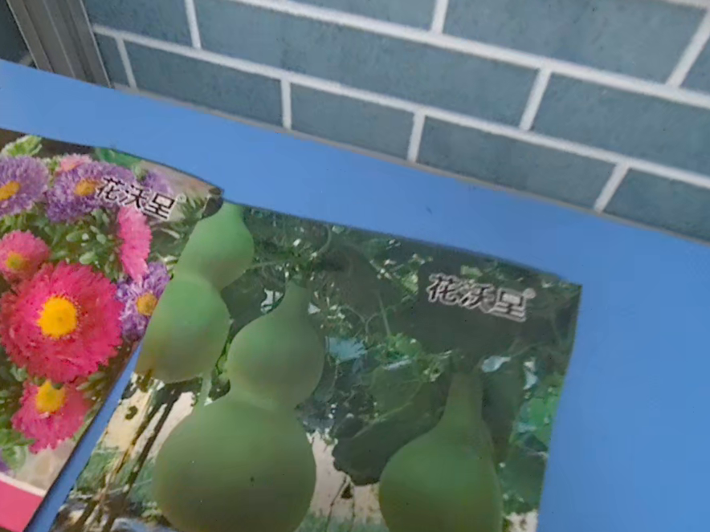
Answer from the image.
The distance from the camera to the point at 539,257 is 17 centimeters.
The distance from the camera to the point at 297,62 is 37 centimeters.
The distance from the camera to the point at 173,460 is 13 centimeters.
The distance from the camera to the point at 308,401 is 14 centimeters.
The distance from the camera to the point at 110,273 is 16 centimeters.
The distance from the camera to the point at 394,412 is 14 centimeters.
